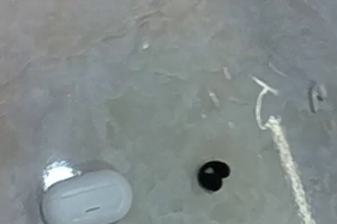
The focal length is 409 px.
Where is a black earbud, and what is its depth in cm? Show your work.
Position in the image: (211, 176)
Edges: (197, 176), (228, 176)
Span in the image = 228 − 197 = 31 px
True span ≈ 2.6 cm
Distance = focal length × true span / span in the image = 409 × 2.6 / 31 = 34.3 cm
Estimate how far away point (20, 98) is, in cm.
29.3
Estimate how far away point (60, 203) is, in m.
0.269
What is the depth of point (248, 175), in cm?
36.2
